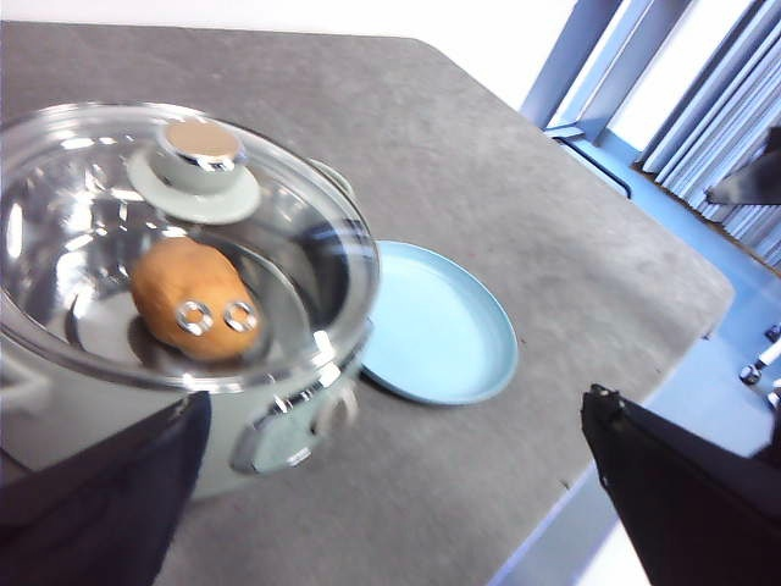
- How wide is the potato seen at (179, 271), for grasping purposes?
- 2.7 inches
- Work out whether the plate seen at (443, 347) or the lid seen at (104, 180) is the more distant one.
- The plate
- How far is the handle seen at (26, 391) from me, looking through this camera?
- 9.9 inches
